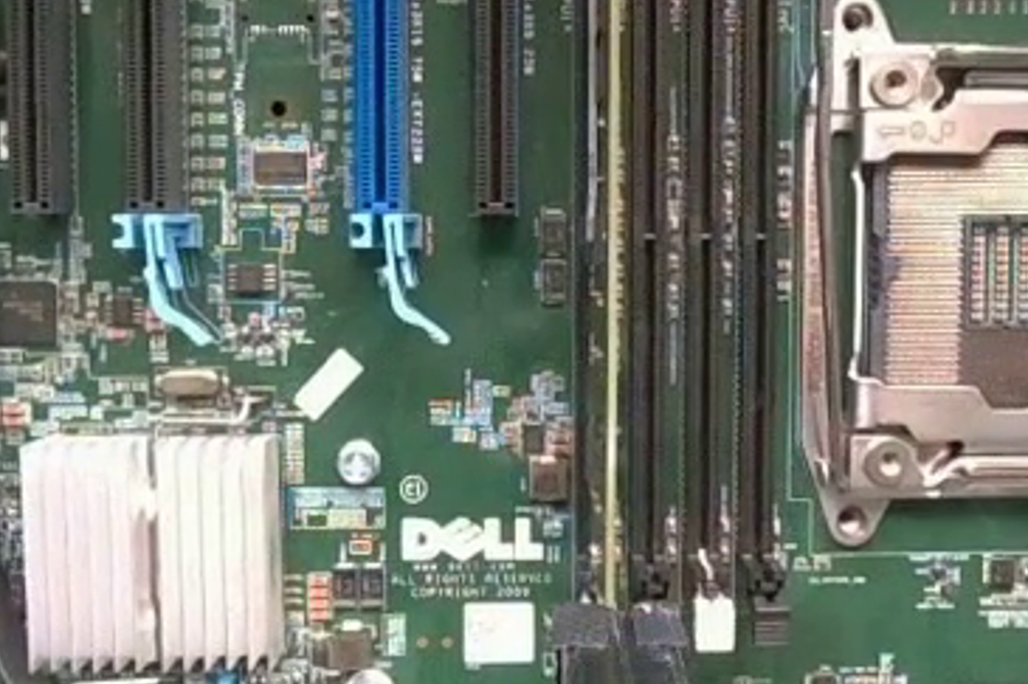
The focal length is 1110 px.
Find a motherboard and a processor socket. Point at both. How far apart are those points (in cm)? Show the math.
Motherboard: at (525, 130), depth ≈ 20.6 cm
Processor socket: at (998, 198), depth ≈ 20.6 cm
Offset in the image plane ≈ 8.9 cm
Depth offset = 20.6 − 20.6 = 0.0 cm
Total distance = √(offset in the image plane² + depth offset²) = √(8.9² + 0.0²) = 8.9 cm
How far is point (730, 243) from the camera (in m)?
0.206
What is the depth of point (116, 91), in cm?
20.3
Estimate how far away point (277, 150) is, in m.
0.205
